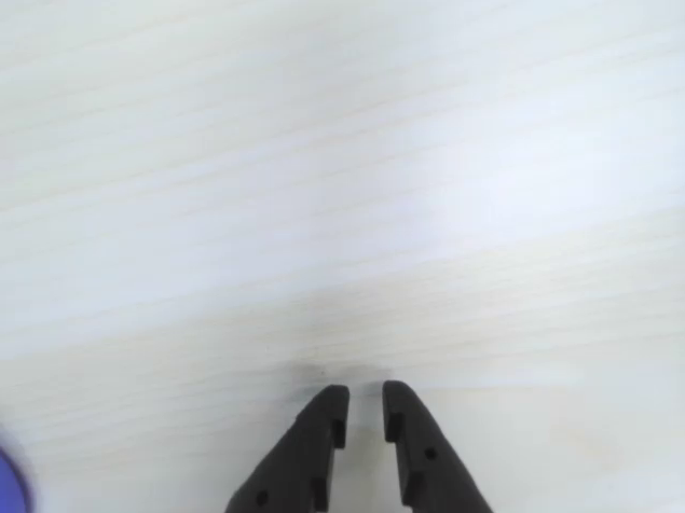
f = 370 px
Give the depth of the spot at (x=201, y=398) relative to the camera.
About 12.8 centimetres.
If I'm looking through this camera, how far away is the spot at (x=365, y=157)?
About 13.2 centimetres.
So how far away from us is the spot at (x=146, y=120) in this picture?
About 13.4 centimetres.
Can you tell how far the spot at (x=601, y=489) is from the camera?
About 12.5 centimetres.
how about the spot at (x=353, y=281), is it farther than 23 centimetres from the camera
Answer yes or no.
No.
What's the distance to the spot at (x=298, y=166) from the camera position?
About 13.2 centimetres.
